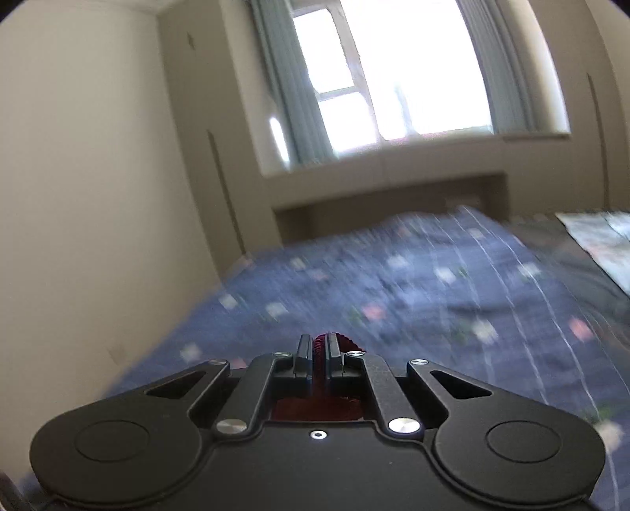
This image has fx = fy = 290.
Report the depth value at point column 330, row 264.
95.2 cm, roughly.
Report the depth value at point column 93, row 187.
111.8 cm, roughly.
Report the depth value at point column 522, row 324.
40.3 cm, roughly.
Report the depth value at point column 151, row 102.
145.5 cm, roughly.
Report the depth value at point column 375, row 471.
4.3 cm, roughly.
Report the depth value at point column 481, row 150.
129.2 cm, roughly.
